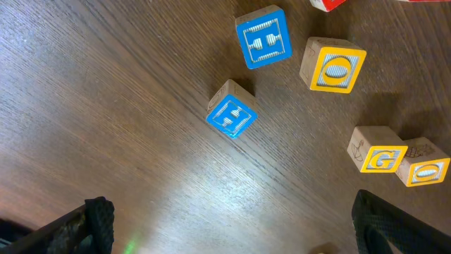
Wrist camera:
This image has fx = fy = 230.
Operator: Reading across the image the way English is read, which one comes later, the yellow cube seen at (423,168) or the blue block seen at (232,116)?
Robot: the yellow cube
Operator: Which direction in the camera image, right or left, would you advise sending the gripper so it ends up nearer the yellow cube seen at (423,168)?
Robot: right
